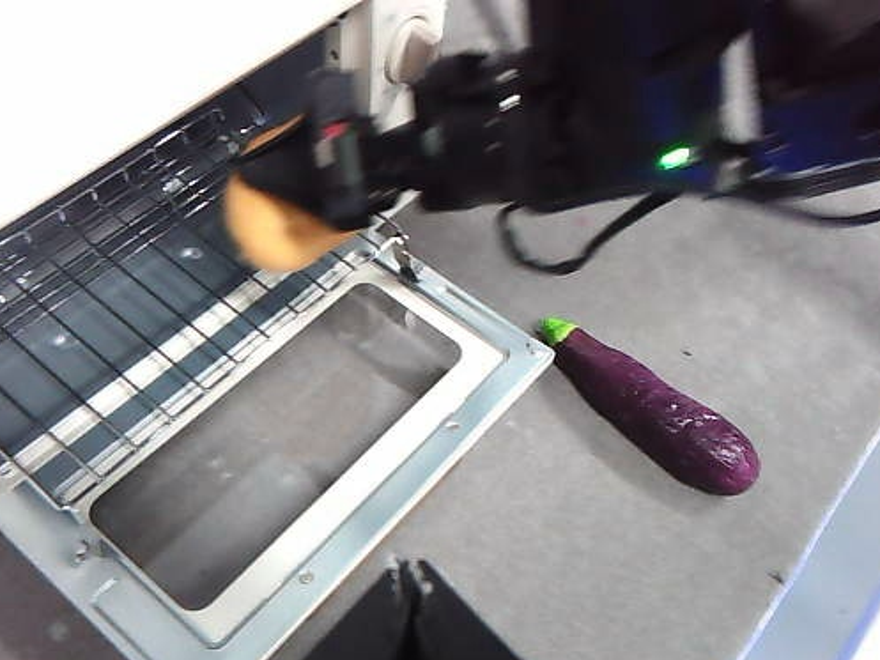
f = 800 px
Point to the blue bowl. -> can't see any blue bowl
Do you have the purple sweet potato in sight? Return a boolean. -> true
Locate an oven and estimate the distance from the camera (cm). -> [96, 407], 45.3 centimeters
